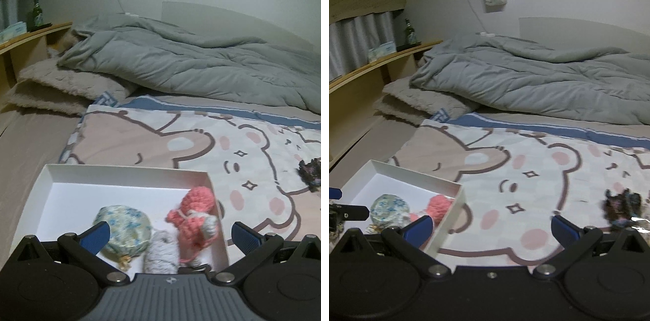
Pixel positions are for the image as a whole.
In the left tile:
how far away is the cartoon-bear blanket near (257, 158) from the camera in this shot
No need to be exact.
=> 0.42 metres
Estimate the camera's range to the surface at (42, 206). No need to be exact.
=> 0.29 metres
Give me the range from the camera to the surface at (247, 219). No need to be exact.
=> 0.31 metres
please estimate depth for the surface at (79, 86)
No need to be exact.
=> 0.52 metres
